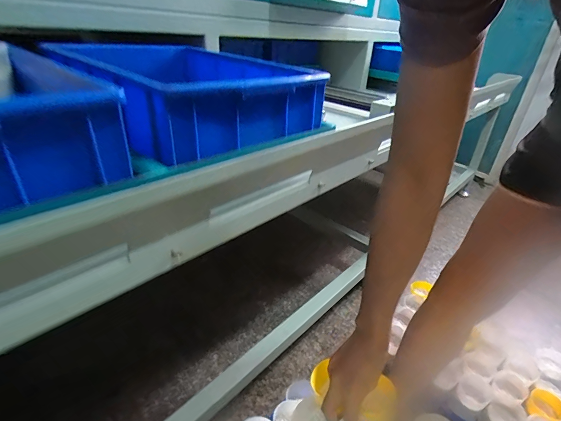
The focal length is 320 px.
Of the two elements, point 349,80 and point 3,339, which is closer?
point 3,339

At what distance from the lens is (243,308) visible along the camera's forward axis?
1.179m

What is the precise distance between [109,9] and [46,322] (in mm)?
549

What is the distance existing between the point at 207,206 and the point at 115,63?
16.10 inches

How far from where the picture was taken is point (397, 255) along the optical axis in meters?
0.391

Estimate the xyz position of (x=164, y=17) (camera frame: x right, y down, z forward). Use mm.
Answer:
(-235, -394, 683)

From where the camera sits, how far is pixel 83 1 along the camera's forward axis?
570 mm

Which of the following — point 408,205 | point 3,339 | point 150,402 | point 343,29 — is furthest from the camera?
point 343,29

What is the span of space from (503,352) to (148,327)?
0.922 m

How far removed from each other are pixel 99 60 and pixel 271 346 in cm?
65.3

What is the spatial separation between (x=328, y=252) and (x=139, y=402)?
0.830 metres

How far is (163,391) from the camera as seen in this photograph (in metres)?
0.797

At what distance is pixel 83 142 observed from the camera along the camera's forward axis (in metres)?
0.313

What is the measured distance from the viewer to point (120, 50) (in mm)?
624

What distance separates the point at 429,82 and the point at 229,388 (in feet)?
2.088

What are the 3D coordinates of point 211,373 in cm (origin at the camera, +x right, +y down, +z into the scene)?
(-17.2, 41.5, 83.8)

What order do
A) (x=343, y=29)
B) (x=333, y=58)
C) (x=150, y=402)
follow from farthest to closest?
(x=333, y=58)
(x=343, y=29)
(x=150, y=402)

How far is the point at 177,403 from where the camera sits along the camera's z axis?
776 millimetres

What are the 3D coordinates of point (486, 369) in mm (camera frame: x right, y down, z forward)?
(462, 355, 679)

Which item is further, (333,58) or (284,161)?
(333,58)

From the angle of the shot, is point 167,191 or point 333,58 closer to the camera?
point 167,191

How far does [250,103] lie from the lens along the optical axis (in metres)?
0.405

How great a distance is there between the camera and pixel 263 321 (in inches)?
38.28
